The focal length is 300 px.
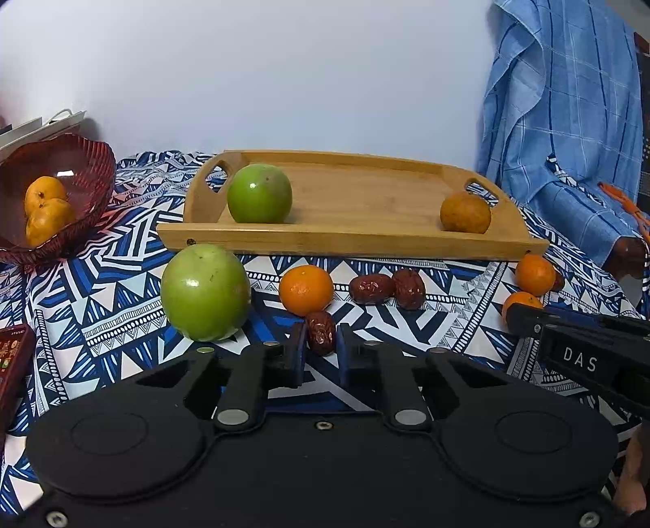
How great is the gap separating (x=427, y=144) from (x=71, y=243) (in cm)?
70.9

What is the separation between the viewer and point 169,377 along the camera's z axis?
0.261 ft

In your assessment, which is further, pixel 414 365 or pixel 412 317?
pixel 412 317

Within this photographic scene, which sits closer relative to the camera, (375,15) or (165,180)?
(165,180)

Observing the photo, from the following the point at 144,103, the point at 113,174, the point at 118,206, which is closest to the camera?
the point at 113,174

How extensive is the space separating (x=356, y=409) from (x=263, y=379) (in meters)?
0.088

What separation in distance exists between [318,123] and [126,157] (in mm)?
437

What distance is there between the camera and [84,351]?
0.151 m

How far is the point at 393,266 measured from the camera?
0.812ft

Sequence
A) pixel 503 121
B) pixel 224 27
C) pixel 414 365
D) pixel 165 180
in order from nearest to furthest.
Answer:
pixel 414 365 → pixel 165 180 → pixel 224 27 → pixel 503 121

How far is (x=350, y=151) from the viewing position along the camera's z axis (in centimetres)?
64.3

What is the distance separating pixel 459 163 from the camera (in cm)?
69.9

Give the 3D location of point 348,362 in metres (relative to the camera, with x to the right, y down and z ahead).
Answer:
(0.009, 0.037, 0.103)

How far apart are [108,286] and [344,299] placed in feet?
0.629

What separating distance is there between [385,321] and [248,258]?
0.119 m

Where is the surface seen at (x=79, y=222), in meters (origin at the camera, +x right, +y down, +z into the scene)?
(-0.246, -0.034, 0.230)

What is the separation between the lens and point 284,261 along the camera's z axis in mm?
243

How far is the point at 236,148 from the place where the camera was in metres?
0.598

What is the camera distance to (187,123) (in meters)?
0.547

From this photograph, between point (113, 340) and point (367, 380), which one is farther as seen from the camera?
point (113, 340)

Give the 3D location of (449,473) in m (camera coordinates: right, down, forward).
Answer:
(0.023, 0.040, 0.042)

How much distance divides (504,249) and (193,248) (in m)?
0.265

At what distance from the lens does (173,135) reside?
55.4 centimetres
